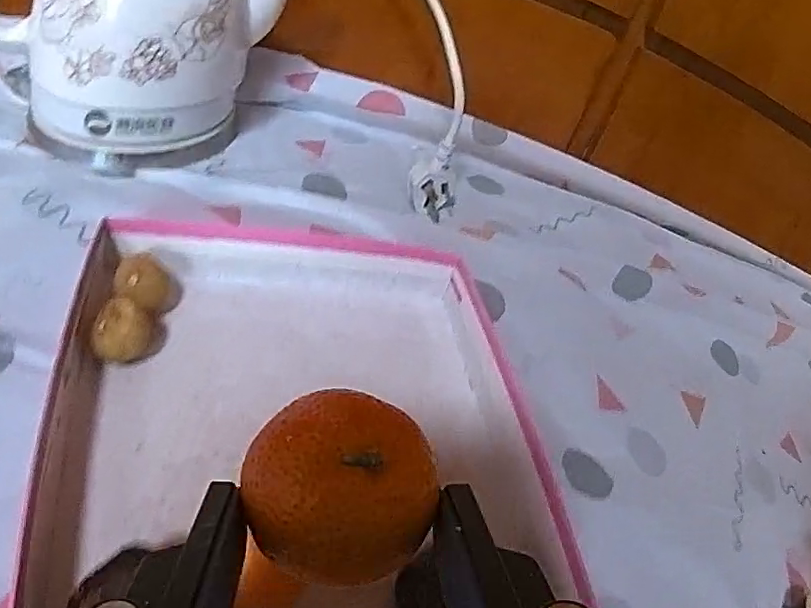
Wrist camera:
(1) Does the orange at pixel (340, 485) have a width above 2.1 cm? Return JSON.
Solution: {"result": true}
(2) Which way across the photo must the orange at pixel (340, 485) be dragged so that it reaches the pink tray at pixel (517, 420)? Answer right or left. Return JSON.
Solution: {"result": "right"}
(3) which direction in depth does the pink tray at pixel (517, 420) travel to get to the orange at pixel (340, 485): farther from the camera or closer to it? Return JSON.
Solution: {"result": "closer"}
